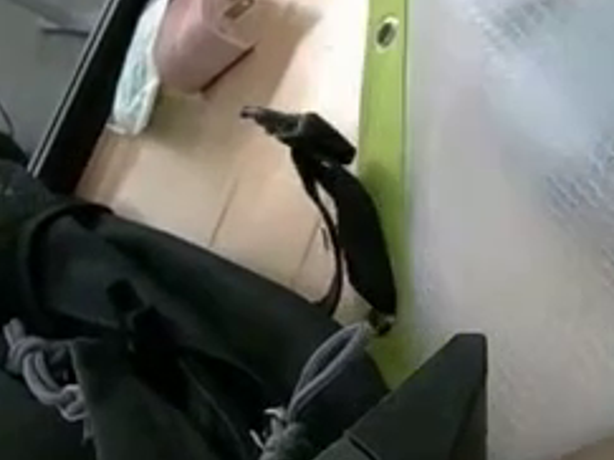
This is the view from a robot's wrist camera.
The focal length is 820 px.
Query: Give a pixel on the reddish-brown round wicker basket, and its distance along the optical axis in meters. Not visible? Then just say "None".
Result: None
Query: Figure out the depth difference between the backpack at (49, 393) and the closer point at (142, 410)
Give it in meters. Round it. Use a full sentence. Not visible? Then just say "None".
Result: Behind the point at (142, 410), at a greater camera distance, sits the backpack at (49, 393), by 0.06 m.
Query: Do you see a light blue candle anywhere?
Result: no
